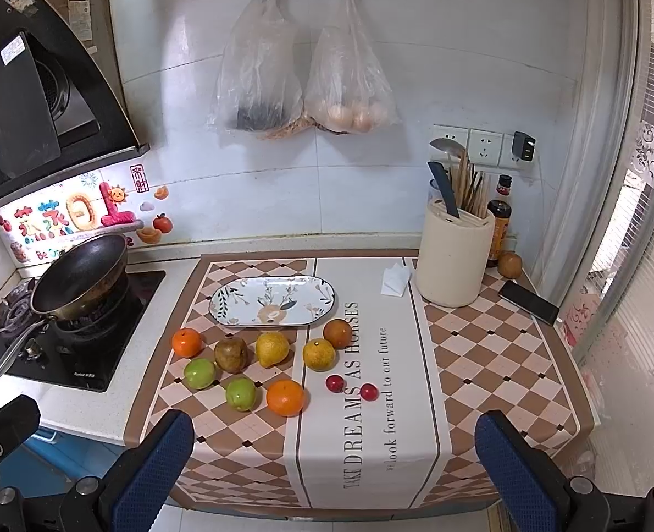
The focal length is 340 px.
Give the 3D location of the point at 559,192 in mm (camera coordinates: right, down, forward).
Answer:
(563, -201, 680)

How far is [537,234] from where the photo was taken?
852 mm

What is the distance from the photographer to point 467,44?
1.902 feet

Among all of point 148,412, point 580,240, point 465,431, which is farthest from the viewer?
point 580,240

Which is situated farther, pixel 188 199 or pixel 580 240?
pixel 188 199

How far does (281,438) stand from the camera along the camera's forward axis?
0.490 metres

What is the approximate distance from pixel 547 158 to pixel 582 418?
629 millimetres

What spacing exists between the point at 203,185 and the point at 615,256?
3.318 feet

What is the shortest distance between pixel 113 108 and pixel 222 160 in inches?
11.94

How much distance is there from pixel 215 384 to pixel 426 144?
2.246ft

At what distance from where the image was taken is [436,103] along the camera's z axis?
67.4 centimetres

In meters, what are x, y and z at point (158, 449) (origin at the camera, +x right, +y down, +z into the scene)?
(-0.050, 0.051, 0.079)

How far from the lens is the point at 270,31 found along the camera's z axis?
52.4 cm

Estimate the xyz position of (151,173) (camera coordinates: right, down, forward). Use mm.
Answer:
(-454, -257, 784)

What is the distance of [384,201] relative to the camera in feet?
2.734

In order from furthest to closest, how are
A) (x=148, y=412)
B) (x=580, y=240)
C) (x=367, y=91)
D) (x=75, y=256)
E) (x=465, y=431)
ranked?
(x=75, y=256)
(x=580, y=240)
(x=367, y=91)
(x=148, y=412)
(x=465, y=431)

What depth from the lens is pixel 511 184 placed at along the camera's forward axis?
2.529 feet

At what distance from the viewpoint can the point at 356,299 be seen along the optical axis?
74.9 centimetres

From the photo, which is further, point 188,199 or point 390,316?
point 188,199

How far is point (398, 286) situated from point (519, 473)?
701mm

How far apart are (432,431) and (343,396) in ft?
0.537

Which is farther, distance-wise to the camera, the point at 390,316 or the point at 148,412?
the point at 390,316

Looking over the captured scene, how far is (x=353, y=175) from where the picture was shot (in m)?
0.796
